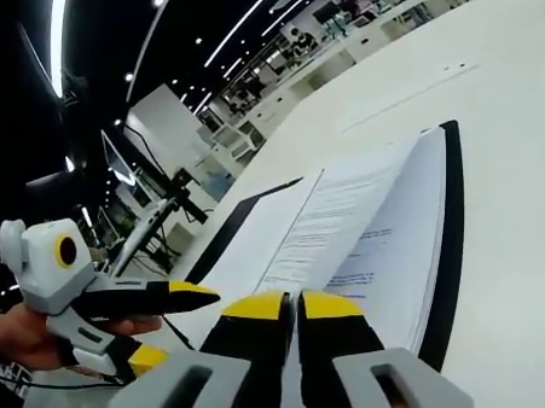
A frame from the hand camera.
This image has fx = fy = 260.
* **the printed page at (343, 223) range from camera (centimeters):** 24.7
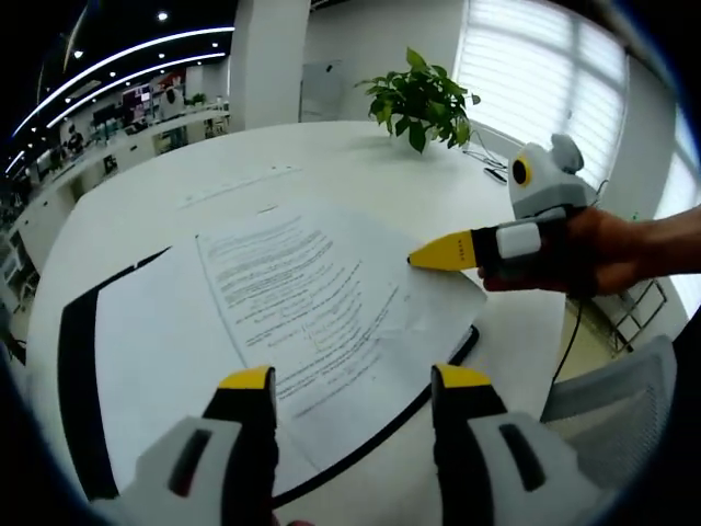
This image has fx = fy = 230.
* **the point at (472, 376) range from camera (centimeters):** 8.6
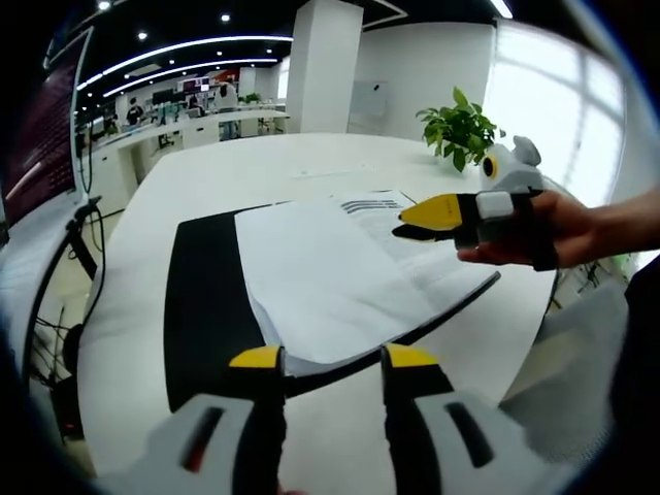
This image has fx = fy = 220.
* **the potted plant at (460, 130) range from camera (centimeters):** 69.2
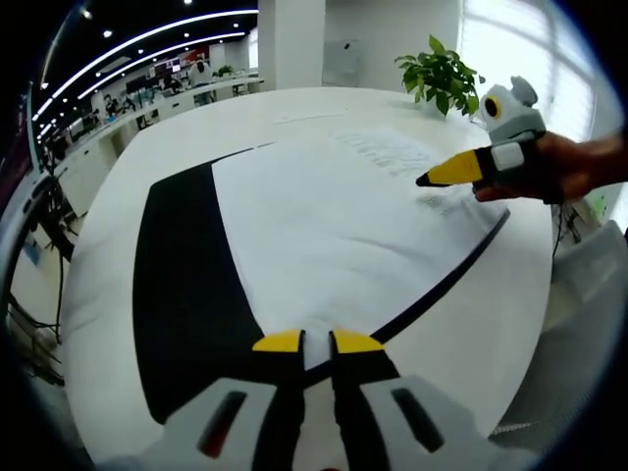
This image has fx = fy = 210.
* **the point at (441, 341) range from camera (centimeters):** 11.6
